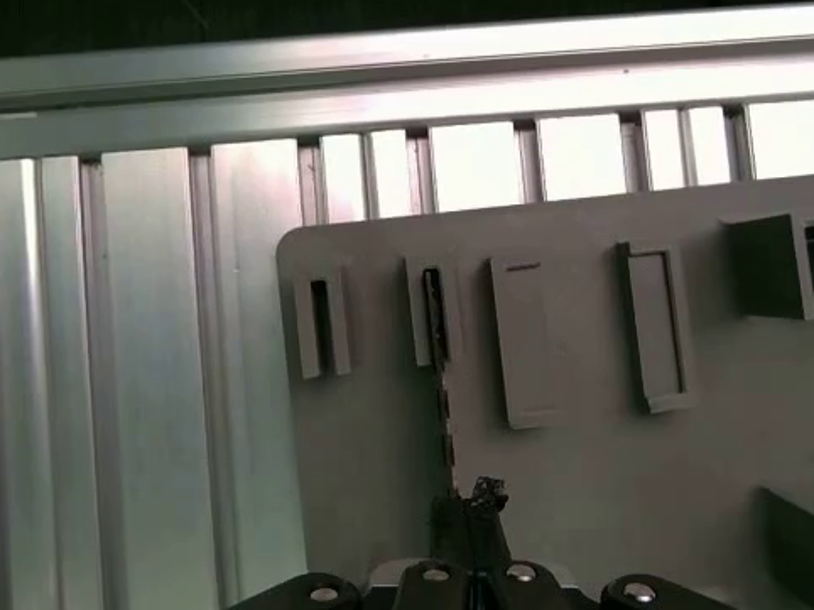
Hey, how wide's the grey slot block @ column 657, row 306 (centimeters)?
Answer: Around 2.0 cm, I'd say.
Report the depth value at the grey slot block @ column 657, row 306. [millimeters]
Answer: Estimated at 227 mm.
